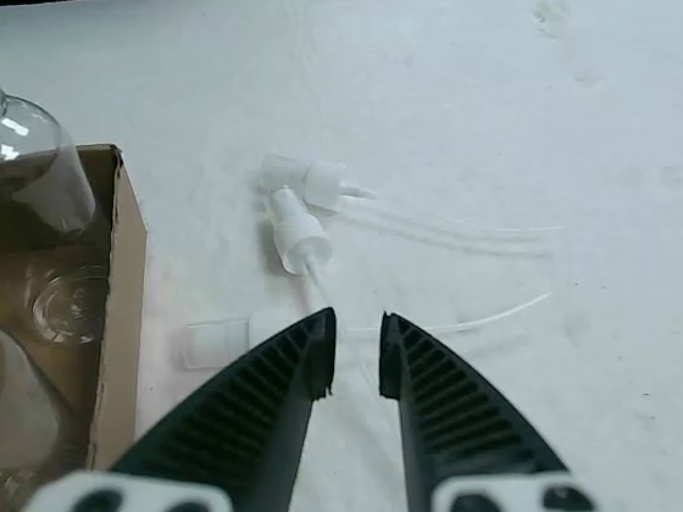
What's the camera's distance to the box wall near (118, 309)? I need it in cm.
19 cm, roughly.
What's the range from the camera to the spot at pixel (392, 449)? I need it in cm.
Looks like 20 cm.
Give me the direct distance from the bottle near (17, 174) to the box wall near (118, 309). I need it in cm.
Around 5 cm, point to point.
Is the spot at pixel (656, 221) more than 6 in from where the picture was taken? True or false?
true
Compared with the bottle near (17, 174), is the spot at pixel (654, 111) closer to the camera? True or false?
false
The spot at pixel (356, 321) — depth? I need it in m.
Depth: 0.23 m.
